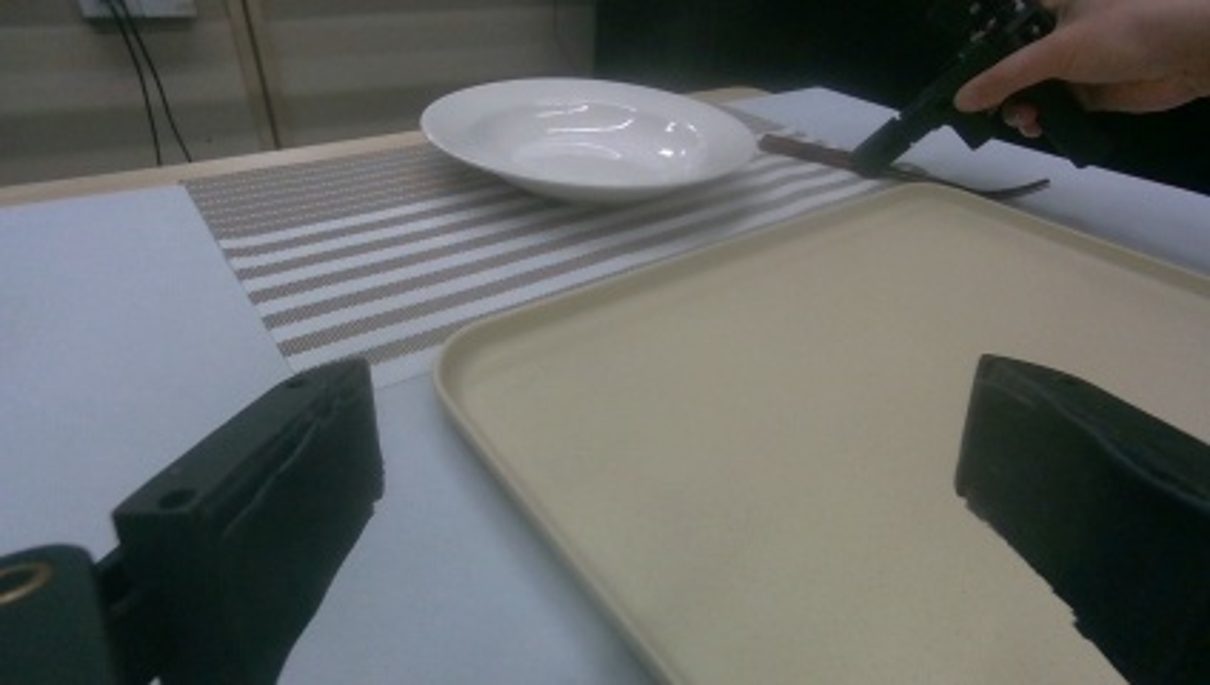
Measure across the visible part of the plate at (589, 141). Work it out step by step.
True span ≈ 20.0 cm
Edges: (425, 131), (755, 151)
Apparent span = √((755 - 425)² + (151 - 131)²) = 331 px
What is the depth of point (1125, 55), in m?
0.339
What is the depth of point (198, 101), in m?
1.223
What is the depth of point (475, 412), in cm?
21.8
